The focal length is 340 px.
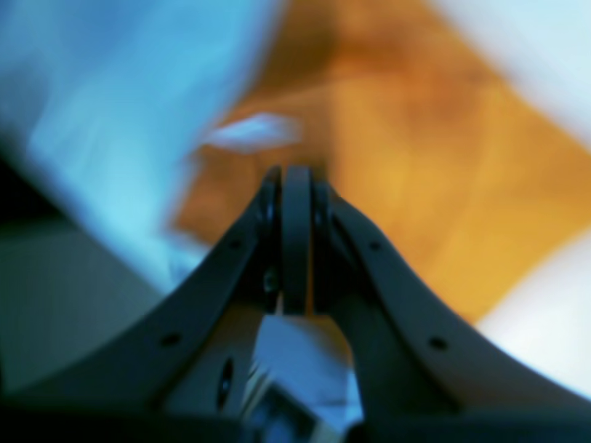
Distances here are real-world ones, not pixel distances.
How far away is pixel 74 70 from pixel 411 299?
0.904 ft

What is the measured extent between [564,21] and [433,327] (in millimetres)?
179

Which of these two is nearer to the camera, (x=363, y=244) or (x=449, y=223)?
(x=363, y=244)

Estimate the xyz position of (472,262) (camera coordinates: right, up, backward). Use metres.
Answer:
(0.100, -0.023, -0.187)

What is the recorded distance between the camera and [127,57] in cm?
22.3

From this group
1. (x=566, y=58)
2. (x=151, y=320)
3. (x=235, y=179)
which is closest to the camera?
(x=151, y=320)

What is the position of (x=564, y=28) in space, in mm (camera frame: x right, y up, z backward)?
(127, 91, -154)

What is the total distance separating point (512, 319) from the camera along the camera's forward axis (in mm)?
188

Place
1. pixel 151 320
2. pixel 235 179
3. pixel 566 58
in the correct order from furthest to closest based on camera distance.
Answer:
pixel 235 179, pixel 566 58, pixel 151 320

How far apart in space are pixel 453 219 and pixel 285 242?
0.13 m

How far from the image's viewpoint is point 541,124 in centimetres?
16.4

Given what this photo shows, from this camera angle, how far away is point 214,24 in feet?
0.66

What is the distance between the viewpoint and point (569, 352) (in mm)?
185

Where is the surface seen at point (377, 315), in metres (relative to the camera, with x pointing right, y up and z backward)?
(0.016, -0.019, -0.067)

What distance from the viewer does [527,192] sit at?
172mm

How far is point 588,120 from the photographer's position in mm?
159

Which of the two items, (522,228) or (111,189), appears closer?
(522,228)

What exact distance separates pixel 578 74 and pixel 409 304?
0.17 metres

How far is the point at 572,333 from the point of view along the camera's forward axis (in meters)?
0.18

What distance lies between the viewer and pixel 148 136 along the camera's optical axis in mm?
229

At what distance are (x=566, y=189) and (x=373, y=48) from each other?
123 mm

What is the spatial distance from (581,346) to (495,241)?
77mm
